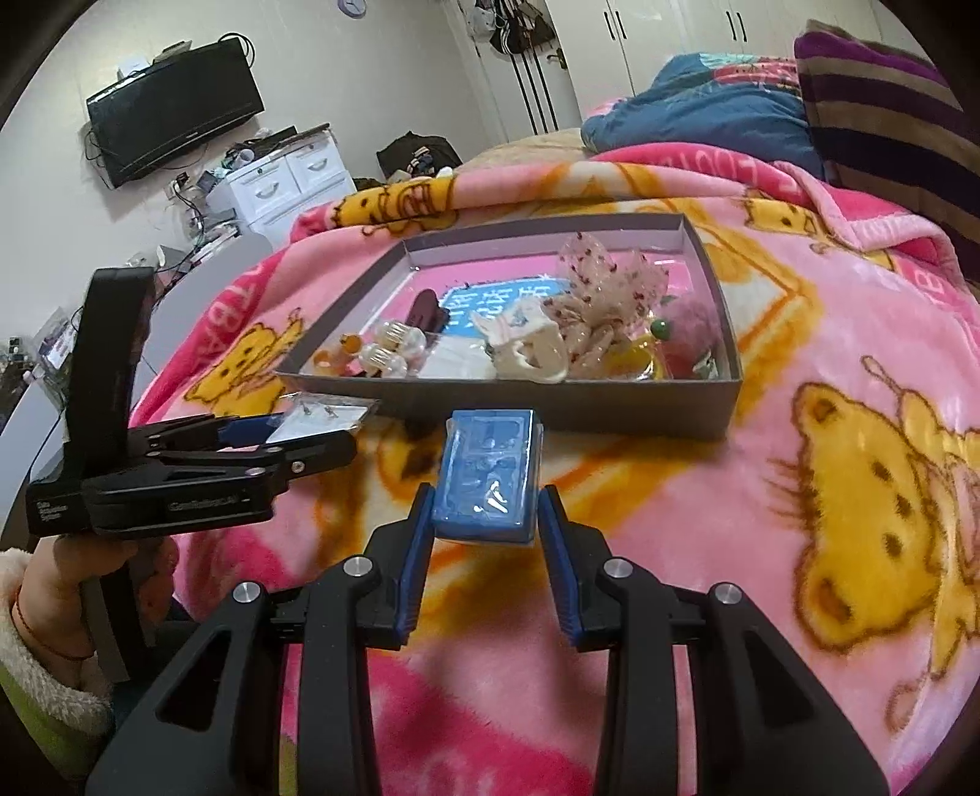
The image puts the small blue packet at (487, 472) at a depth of 4 in.
